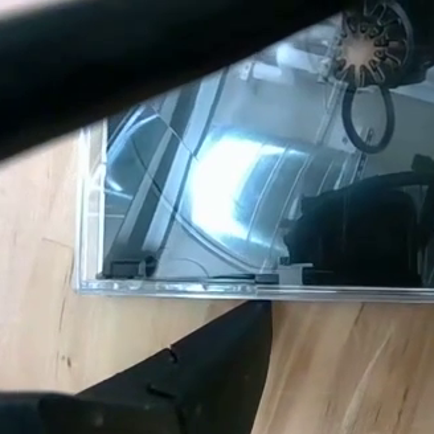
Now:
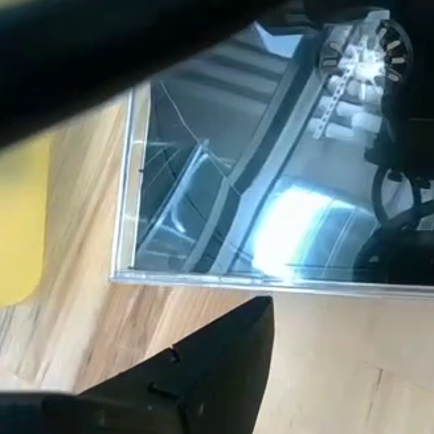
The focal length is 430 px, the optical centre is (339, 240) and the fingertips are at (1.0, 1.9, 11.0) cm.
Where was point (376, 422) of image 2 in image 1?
[73, 331]
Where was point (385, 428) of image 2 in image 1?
[86, 341]
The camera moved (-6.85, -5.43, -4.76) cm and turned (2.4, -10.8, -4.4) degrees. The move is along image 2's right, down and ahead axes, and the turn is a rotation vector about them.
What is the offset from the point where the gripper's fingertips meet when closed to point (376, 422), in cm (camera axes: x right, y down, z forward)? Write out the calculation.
Same point in image 1: (73, 331)
Lens distortion: small
Without the rotation = (73, 331) rotated by (-2.4, 10.8, 4.4) degrees = (167, 325)
Parallax in x = 167 - 376 = -209 px
Pixels from centre = 167 - 339 = -172 px
Depth = (focal length * move right - pixels from centre * move ahead) / parallax = (430 * (-6.85) - (-172) * (-4.76)) / (-209) = (-2945.5 - 818.72) / (-209) = -3764.22 / (-209) = 18.0 cm
Right of the camera = (x - centre x) * depth / focal length = (376 - 339) * 18.0 / 430 = 1.5 cm
Down from the camera = (y - centre y) * depth / focal length = (422 - 240) * 18.0 / 430 = 7.6 cm
From the fingertips = (right, down, depth) - fingertips = (1.5, 7.6, 18.0) - (1.0, 1.9, 11.0) = (0.5, 5.7, 7.0) cm
Would closing now pinch that exact spot? no
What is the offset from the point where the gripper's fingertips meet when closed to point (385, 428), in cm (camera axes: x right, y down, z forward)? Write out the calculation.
Same point in image 1: (86, 341)
Lens distortion: small
Without the rotation = (86, 341) rotated by (-2.4, 10.8, 4.4) degrees = (177, 335)
Parallax in x = 177 - 385 = -208 px
Pixels from centre = 177 - 339 = -162 px
Depth = (focal length * move right - pixels from centre * move ahead) / parallax = (430 * (-6.85) - (-162) * (-4.76)) / (-208) = (-2945.5 - 771.12) / (-208) = -3716.62 / (-208) = 17.9 cm
Right of the camera = (x - centre x) * depth / focal length = (385 - 339) * 17.9 / 430 = 1.9 cm
Down from the camera = (y - centre y) * depth / focal length = (428 - 240) * 17.9 / 430 = 7.8 cm
From the fingertips = (right, down, depth) - fingertips = (1.9, 7.8, 17.9) - (1.0, 1.9, 11.0) = (0.9, 5.9, 6.9) cm
Would closing now pinch that exact spot? no
